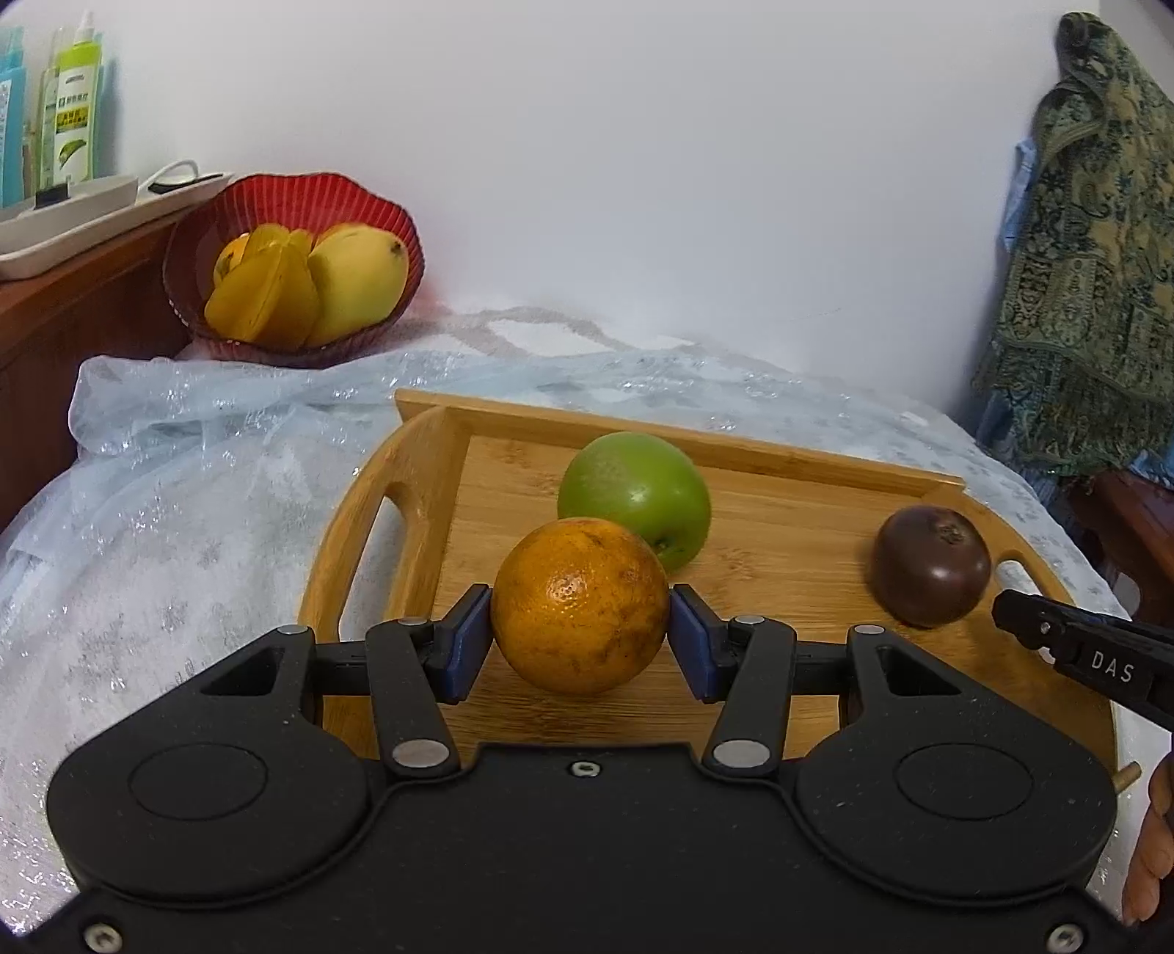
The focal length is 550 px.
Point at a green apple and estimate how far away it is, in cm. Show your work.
Location: (636, 496)
Endpoints: (573, 459), (709, 528)
Apparent size = sqrt((709 - 573)^2 + (528 - 459)^2) = 153 px
True size: about 5.9 cm
Depth = focal length * true size / apparent size = 550 * 5.9 / 153 = 21.2 cm
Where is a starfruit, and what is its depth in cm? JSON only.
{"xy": [268, 294], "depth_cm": 30.0}
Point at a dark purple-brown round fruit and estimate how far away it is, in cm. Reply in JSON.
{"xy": [930, 566], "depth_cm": 21.5}
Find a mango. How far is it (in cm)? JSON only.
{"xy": [359, 283], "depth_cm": 34.6}
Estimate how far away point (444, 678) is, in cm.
9.7
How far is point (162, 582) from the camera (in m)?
0.181
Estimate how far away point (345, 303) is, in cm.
34.6
